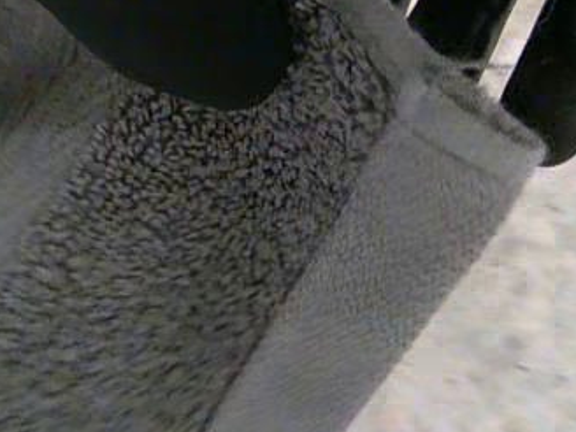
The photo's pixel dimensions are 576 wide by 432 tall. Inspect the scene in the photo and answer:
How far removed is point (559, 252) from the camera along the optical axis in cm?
58.3

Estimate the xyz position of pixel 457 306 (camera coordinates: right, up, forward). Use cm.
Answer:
(14.8, -7.8, 60.7)

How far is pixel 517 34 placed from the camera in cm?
64.6

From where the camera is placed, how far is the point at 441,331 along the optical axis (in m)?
0.607

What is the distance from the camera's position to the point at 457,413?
0.588 meters

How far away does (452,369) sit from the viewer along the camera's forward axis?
597 mm

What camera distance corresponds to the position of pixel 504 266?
0.599 m

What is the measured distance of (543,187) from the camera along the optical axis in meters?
0.600

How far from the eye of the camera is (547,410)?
22.12 inches

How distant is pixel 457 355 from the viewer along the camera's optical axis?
0.598 m
